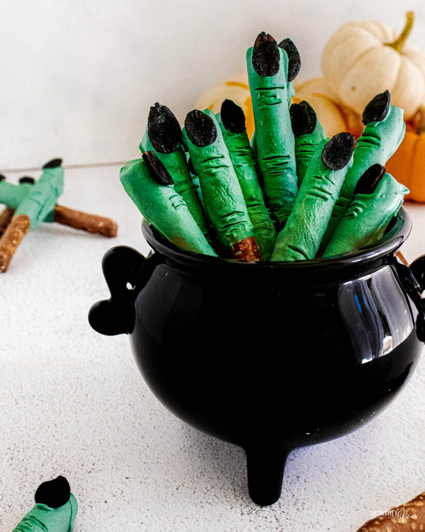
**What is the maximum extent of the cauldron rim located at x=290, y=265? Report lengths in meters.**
close to 0.101m

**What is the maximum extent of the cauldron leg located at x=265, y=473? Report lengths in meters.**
close to 0.027m

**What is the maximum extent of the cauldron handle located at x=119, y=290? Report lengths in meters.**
close to 0.041m

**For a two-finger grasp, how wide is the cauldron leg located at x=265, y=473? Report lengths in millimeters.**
Approximately 16mm.

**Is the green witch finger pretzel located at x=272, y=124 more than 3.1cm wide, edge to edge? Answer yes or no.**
No

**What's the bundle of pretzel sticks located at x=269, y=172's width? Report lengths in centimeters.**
Best guess: 12.7cm.

